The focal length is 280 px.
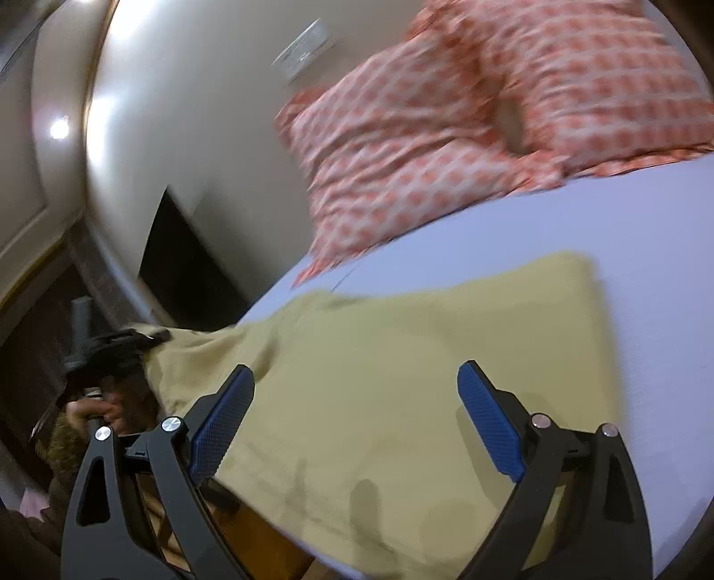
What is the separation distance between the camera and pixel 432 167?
0.395m

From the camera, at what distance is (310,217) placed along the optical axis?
0.774 metres

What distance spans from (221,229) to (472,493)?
1.125 metres

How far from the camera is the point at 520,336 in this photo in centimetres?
14.2

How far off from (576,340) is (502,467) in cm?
9.4

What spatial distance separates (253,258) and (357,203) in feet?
2.170

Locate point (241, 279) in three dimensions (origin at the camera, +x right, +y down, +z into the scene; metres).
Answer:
(-0.500, -0.045, 1.122)

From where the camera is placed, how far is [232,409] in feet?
0.285

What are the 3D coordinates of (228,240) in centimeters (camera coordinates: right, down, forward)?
(-51.1, -20.0, 100.6)

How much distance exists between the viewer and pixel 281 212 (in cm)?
81.4

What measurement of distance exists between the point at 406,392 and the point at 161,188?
1413mm

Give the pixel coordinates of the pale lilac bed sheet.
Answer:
(647, 249)

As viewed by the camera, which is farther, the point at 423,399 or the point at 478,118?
the point at 478,118

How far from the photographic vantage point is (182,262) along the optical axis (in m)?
0.937

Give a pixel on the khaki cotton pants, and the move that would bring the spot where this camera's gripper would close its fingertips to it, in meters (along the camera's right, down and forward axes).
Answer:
(402,379), offset (0.029, 0.023, 0.045)

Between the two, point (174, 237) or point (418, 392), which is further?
point (174, 237)

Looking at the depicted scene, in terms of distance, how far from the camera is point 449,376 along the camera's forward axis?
155 millimetres

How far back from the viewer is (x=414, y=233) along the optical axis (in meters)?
0.418

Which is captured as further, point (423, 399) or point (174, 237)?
point (174, 237)
